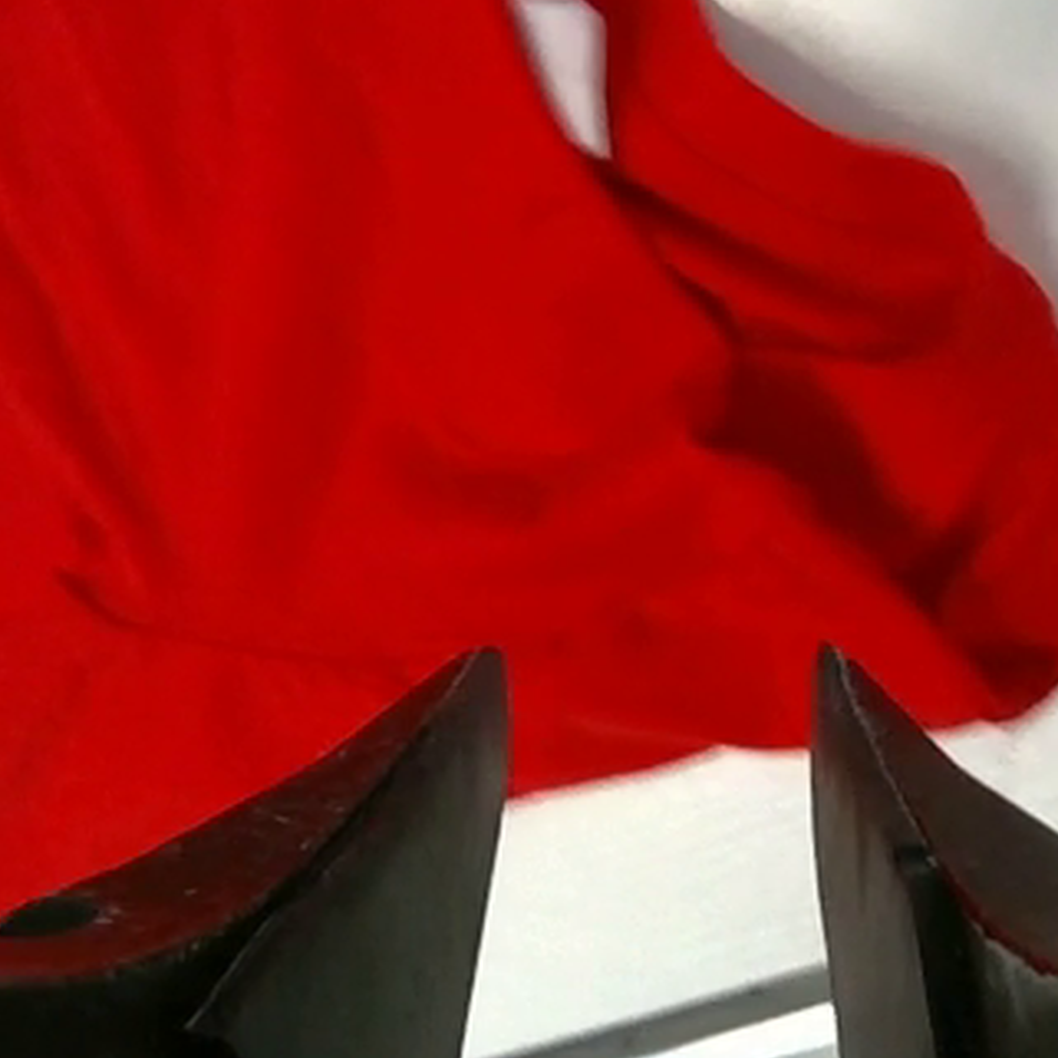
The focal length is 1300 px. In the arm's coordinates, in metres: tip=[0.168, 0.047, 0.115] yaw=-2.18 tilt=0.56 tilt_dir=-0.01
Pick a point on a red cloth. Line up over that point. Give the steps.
Red cloth: pixel (149, 344)
Going straight down, the gripper lands at: (857, 417)
Gap right in the picture ≈ -0.160 m
Gap up in the picture ≈ -0.003 m
Picture right, in the arm's axes = (cos(yaw), sin(yaw)) = (cos(-2.18), sin(-2.18)) = (-0.572, -0.820)
Picture up, in the arm's axes = (-sin(yaw), cos(yaw)) = (0.820, -0.572)
Move = gap right × picture right + gap up × picture up = -0.160 × (-0.572, -0.820) + (-0.003) × (0.820, -0.572) = (0.089, 0.133) m
Goal = tip + move = (0.168, 0.047) + (0.089, 0.133) = (0.257, 0.180) m
Length of the move = √(0.089² + 0.133²) = 0.160 m
Lined up before moving (within 0.02 m)? 0.160 ≥ 0.02, so no
